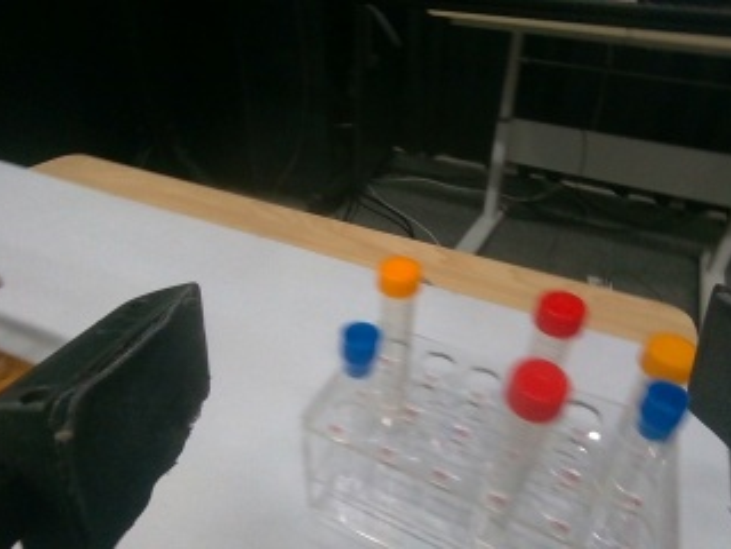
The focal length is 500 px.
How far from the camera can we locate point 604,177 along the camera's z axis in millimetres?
1589

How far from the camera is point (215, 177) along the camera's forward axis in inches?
68.48

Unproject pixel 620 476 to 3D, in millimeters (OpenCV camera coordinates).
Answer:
(105, 84, 197)

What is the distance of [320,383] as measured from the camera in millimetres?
335

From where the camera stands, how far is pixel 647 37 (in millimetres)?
1054

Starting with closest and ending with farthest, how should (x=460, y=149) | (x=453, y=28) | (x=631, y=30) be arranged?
(x=631, y=30), (x=453, y=28), (x=460, y=149)

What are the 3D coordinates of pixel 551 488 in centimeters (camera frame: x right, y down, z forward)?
(7.6, 8.7, 19.6)

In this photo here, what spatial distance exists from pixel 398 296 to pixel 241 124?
5.049 feet

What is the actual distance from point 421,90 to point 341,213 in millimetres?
713

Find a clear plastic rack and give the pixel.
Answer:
(451, 481)

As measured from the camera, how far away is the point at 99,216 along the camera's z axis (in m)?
0.528

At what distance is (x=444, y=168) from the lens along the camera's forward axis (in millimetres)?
2246

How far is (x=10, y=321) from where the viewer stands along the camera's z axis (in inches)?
15.27

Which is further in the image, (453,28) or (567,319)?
(453,28)

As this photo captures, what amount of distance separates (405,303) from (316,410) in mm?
63

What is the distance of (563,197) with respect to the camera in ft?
6.549

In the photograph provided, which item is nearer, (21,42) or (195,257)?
(195,257)

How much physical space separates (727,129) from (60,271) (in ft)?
6.622
